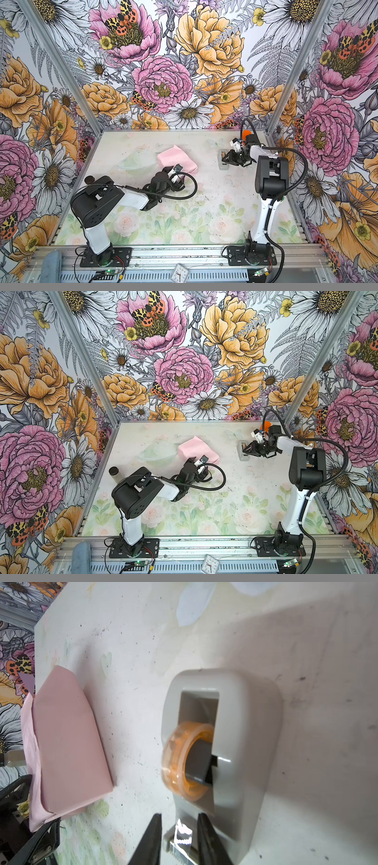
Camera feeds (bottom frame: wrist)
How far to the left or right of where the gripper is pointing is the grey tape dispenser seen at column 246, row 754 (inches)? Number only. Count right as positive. 1.2
